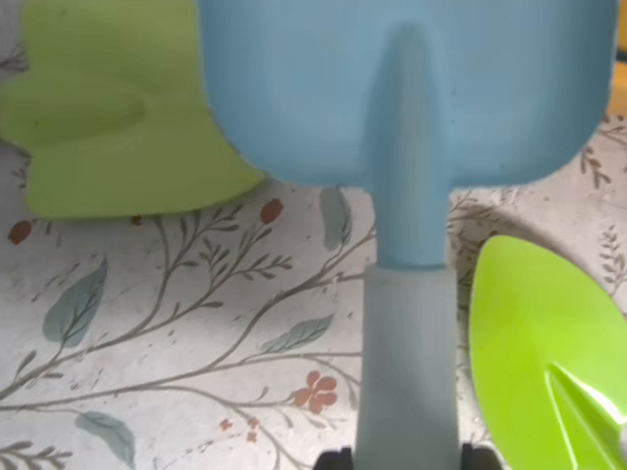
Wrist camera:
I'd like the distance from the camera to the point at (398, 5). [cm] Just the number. 9
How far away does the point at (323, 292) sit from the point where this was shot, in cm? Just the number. 17
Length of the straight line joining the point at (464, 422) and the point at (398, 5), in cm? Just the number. 15
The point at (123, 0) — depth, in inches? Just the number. 6
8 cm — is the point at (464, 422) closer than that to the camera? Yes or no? No.
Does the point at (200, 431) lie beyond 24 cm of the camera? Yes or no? No.
